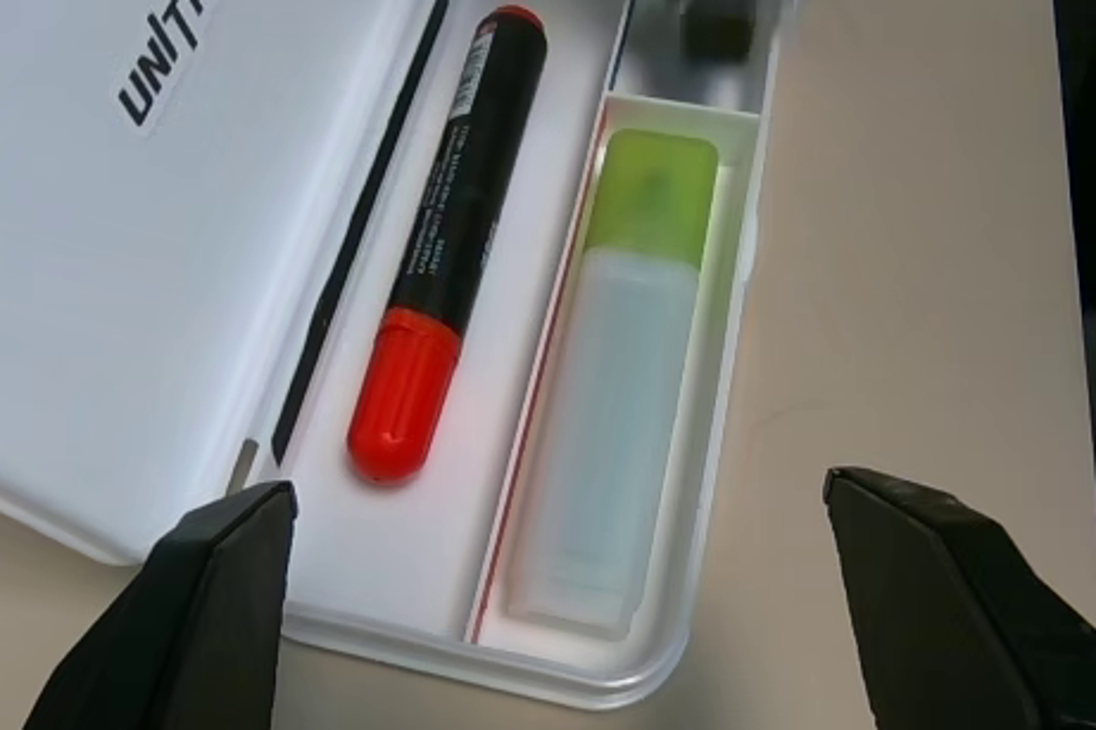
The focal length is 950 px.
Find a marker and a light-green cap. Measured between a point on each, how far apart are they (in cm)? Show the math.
Marker: pixel (419, 341), depth ≈ 18.6 cm
Light-green cap: pixel (657, 186), depth ≈ 20.5 cm
Gap in the image plane ≈ 6.2 cm
Depth gap = 20.5 - 18.6 = 1.9 cm
Total distance = √(gap in the image plane² + depth gap²) = √(6.2² + 1.9²) = 6.5 cm
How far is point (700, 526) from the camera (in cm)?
18.2
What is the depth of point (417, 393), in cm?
18.3
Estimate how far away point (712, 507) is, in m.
0.188
